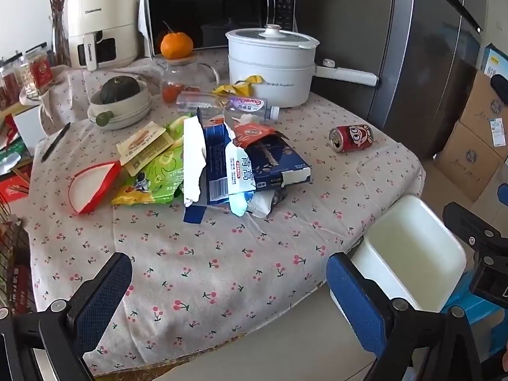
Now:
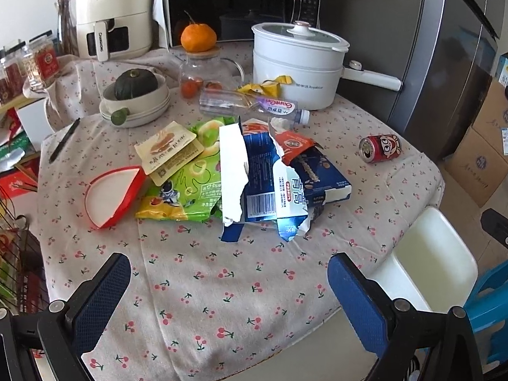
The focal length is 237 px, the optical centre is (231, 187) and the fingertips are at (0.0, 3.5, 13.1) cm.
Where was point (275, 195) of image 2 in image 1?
[227, 174]
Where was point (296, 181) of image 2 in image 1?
[244, 160]
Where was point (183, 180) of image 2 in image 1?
[154, 170]
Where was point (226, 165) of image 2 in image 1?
[187, 153]
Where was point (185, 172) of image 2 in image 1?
[156, 162]
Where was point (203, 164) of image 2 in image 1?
[171, 154]
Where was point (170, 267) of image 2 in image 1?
[137, 245]
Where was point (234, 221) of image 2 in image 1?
[193, 201]
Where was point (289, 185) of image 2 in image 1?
[239, 164]
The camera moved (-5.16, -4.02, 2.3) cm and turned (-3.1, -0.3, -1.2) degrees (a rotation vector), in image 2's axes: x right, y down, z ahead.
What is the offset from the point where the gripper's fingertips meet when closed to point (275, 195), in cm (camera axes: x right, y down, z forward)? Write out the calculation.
Same point in image 1: (227, 174)
Lens distortion: small
Without the rotation = (227, 174) rotated by (3.1, 0.3, 1.2) degrees = (229, 161)
Shift in x = 229 - 275 = -46 px
Pixels from centre = 229 - 231 = -2 px
Depth = (focal length × move right - pixels from centre × move ahead) / shift = (237 × (-5.16) - (-2) × 2.3) / (-46) = (-1222.92 - (-4.6)) / (-46) = -1218.32 / (-46) = 26.5 cm
Right of the camera = (x - centre x) × depth / focal length = (275 - 231) × 26.5 / 237 = 4.9 cm
Down from the camera = (y - centre y) × depth / focal length = (195 - 187) × 26.5 / 237 = 0.9 cm
Offset = (right, down, depth) - fingertips = (4.9, 0.9, 26.5) - (0.0, 3.5, 13.1) = (4.9, -2.6, 13.4) cm
Would the fingertips close on that exact spot? no
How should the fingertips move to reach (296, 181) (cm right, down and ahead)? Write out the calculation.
Same point in image 1: (244, 160)
Lens distortion: small
Without the rotation = (244, 160) rotated by (3.1, 0.3, 1.2) degrees = (246, 147)
Shift in x = 246 - 296 = -50 px
Pixels from centre = 246 - 231 = 15 px
Depth = (focal length × move right - pixels from centre × move ahead) / shift = (237 × (-5.16) - 15 × 2.3) / (-50) = (-1222.92 - 34.5) / (-50) = -1257.42 / (-50) = 25.1 cm
Right of the camera = (x - centre x) × depth / focal length = (296 - 231) × 25.1 / 237 = 6.9 cm
Down from the camera = (y - centre y) × depth / focal length = (181 - 187) × 25.1 / 237 = -0.6 cm
Offset = (right, down, depth) - fingertips = (6.9, -0.6, 25.1) - (0.0, 3.5, 13.1) = (6.9, -4.1, 12.0) cm
Would the fingertips close on that exact spot? no
